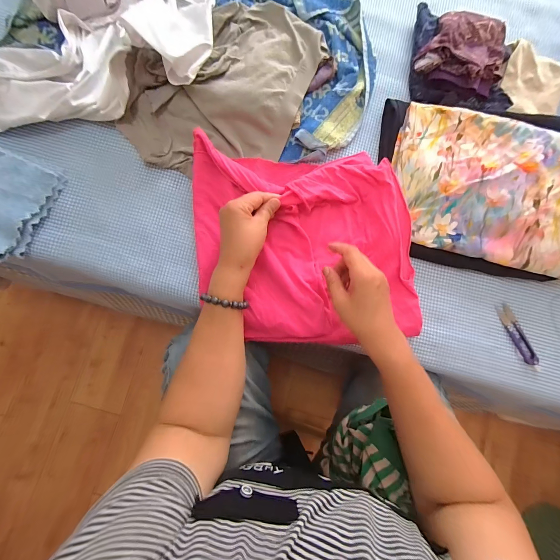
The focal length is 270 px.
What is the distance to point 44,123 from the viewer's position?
403 millimetres

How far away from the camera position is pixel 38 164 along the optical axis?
0.378m

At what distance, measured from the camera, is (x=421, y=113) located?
15.69 inches

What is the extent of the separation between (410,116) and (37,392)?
1188 mm

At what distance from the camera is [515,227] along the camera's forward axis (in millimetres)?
396

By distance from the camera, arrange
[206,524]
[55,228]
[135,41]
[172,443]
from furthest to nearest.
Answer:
[55,228]
[135,41]
[172,443]
[206,524]

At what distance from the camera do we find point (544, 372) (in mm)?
413

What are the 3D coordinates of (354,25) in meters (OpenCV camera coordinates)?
(0.127, -0.437, 0.457)

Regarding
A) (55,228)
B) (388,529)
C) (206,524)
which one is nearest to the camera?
(206,524)

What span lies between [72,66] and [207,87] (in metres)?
0.202

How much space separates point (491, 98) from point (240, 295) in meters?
0.533

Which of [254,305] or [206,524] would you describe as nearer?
[206,524]

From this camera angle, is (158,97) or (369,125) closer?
(158,97)

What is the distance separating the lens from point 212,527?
22.1 centimetres

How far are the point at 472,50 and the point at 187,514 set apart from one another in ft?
2.350

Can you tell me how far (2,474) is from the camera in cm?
81.8

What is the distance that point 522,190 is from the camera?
15.43 inches

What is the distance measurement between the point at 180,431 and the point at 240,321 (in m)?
0.141

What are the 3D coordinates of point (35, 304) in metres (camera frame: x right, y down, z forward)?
(-0.786, 0.080, 0.854)

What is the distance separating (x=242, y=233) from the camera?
1.105 ft

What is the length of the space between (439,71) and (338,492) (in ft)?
2.017

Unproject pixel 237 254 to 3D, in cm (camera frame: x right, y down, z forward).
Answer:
(-5.3, -3.2, 33.7)

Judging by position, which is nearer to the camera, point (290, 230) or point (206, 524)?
point (206, 524)
